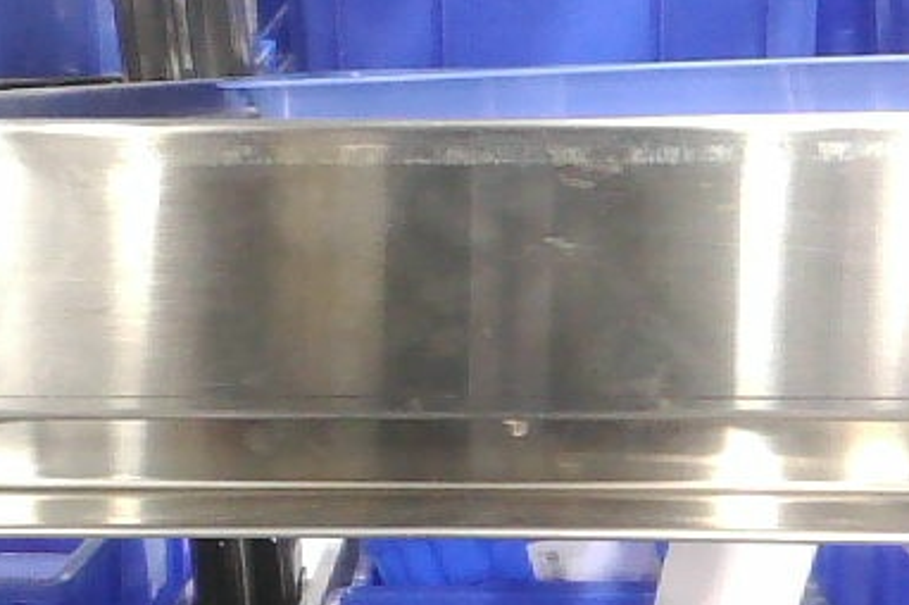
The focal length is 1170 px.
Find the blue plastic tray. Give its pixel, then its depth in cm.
(874, 82), 49.4 cm
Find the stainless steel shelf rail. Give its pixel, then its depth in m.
(884, 327), 0.265 m
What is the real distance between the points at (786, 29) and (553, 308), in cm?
54.0
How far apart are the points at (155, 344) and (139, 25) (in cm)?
86.3
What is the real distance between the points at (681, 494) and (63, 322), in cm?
16.0
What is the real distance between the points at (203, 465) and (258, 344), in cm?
5.6
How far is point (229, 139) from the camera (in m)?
0.260
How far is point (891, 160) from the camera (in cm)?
25.7
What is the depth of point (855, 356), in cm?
26.7
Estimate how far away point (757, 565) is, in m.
0.836
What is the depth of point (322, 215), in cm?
26.3
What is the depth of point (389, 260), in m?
0.267
